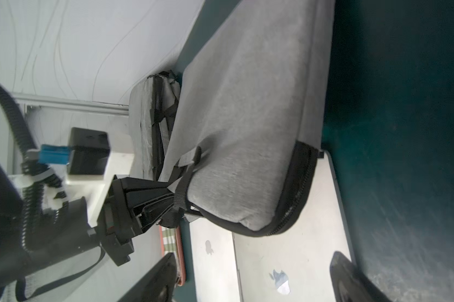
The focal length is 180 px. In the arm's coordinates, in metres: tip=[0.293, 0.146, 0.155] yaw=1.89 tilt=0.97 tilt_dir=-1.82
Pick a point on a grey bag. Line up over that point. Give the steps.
Grey bag: at (244, 142)
Going straight down, the gripper lands at: (360, 214)
Offset right in the image ≈ -0.056 m
Offset up in the image ≈ 0.065 m
Image right, in the arm's axes = (cos(yaw), sin(yaw)) = (cos(1.89), sin(1.89)) = (-0.314, 0.949)
Image up, in the arm's axes = (-sin(yaw), cos(yaw)) = (-0.949, -0.314)
Move = offset right × image right + offset up × image up = -0.056 × (-0.314, 0.949) + 0.065 × (-0.949, -0.314) = (-0.044, -0.074) m
New position = tip + move = (0.293, 0.146) + (-0.044, -0.074) = (0.249, 0.072) m
Length of the move = √((-0.044)² + (-0.074)²) = 0.086 m
Already lined up (within 0.02 m)? 0.086 ≥ 0.02, so no
